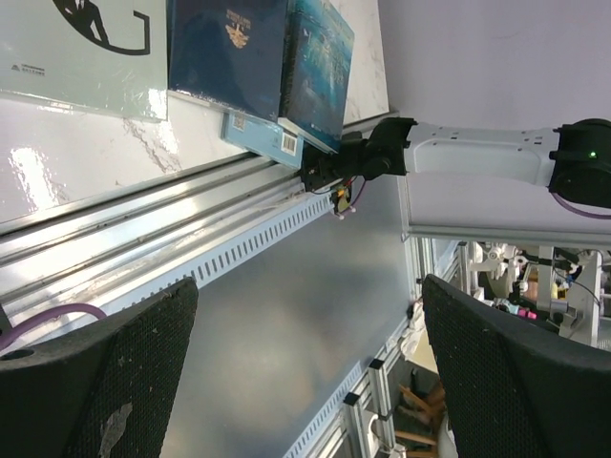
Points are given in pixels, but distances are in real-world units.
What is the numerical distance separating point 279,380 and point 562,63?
74.9cm

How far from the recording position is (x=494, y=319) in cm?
9.5

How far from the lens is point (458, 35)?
752 millimetres

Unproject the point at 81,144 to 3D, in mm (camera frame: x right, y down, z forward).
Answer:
(-212, -80, 343)

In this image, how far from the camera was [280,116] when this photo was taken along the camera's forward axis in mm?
504

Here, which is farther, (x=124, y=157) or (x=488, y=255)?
(x=488, y=255)

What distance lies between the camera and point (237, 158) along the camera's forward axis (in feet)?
1.648

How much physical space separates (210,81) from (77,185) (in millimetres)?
179

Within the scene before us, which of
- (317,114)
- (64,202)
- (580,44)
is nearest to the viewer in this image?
(64,202)

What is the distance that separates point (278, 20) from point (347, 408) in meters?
0.697

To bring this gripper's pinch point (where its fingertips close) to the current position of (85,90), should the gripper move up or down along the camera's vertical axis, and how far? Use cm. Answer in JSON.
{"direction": "up", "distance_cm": 14.2}

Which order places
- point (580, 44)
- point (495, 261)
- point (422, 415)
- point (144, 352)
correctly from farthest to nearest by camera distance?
1. point (422, 415)
2. point (495, 261)
3. point (580, 44)
4. point (144, 352)

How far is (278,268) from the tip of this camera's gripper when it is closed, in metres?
0.425

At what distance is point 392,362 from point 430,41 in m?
0.749

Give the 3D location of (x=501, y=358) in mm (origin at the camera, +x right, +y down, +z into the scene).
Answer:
(43, 29, 84)

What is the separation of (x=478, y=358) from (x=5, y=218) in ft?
1.178

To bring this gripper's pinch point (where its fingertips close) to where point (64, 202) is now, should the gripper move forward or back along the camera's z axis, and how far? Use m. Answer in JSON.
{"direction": "forward", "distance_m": 0.185}

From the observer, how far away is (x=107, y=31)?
33.3 cm

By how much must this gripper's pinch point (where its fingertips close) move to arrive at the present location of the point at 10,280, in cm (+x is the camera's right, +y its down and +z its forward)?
(-24.6, 2.2, 15.6)

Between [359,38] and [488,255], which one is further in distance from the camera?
[488,255]

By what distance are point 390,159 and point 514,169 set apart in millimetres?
168

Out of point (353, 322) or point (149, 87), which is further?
point (353, 322)

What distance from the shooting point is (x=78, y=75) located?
1.044 feet

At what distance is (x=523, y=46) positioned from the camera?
2.289ft

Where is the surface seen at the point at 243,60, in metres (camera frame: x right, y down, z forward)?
(-0.081, -0.205, 0.448)

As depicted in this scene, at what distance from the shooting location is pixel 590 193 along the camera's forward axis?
17.68 inches

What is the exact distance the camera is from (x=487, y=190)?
0.836 metres
